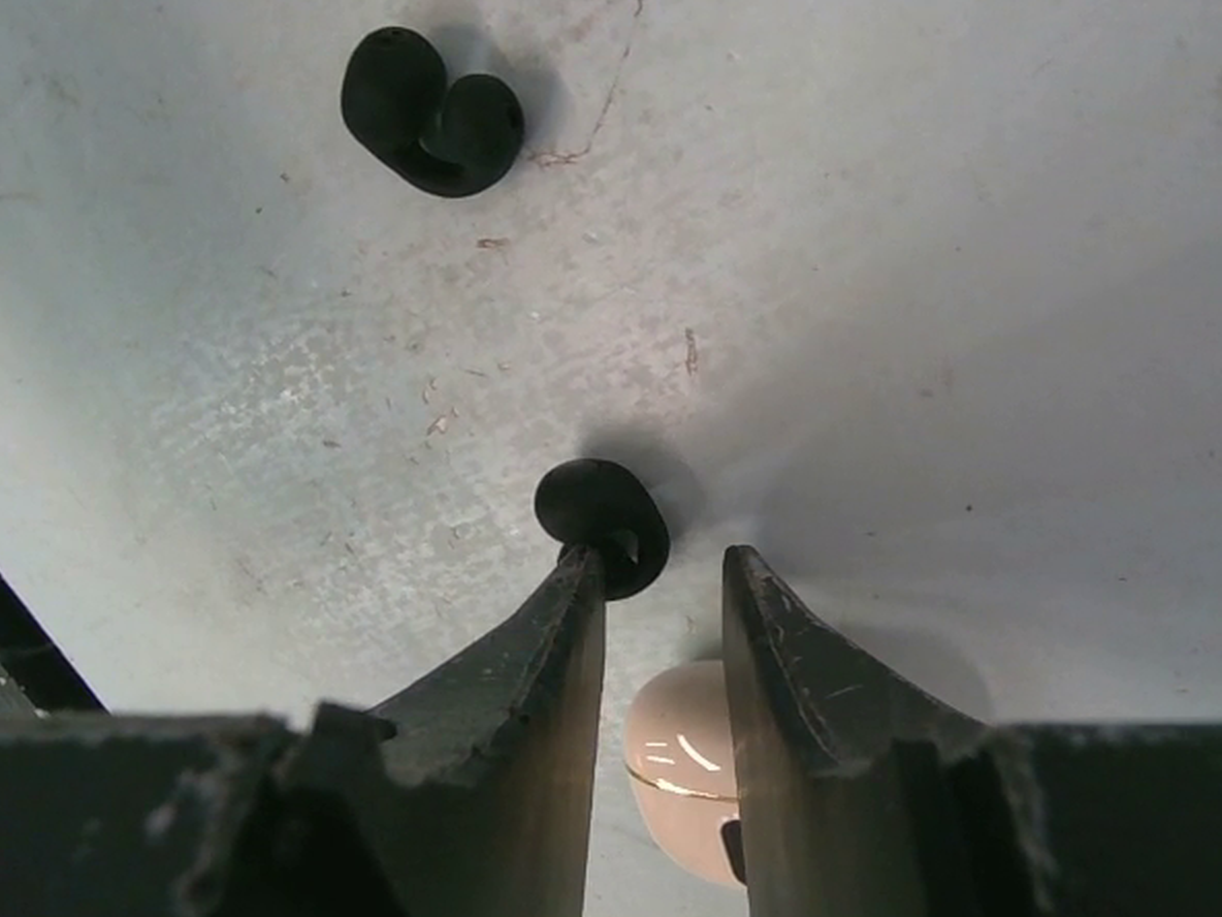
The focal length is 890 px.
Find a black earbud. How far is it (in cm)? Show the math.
Position in the image: (434, 127)
Edge pixels: (348, 71), (513, 164)
Apparent span = sqrt((513 - 348)^2 + (164 - 71)^2) = 189 px
Real span ≈ 2.6 cm
Depth = focal length * real span / apparent span = 890 * 2.6 / 189 = 12.2 cm
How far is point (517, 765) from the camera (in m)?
0.069
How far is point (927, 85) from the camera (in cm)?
11.0
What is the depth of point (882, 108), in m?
0.113
